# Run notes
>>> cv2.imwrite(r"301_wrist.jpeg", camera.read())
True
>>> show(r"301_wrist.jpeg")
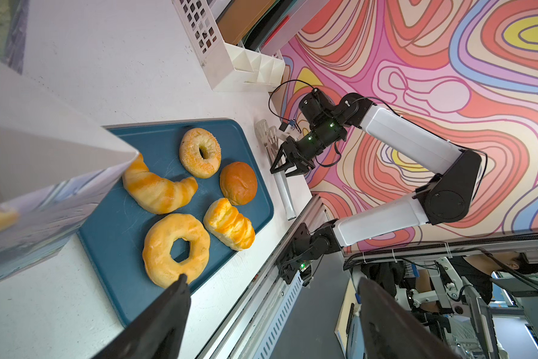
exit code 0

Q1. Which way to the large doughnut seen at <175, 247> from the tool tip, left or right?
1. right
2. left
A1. 2

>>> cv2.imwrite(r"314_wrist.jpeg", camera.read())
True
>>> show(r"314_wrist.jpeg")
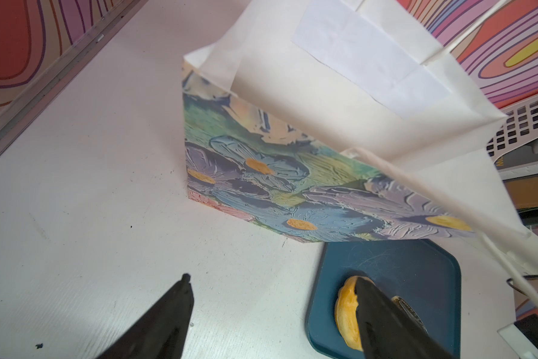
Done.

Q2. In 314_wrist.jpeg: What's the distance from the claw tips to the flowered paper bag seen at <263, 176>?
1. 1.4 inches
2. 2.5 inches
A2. 2

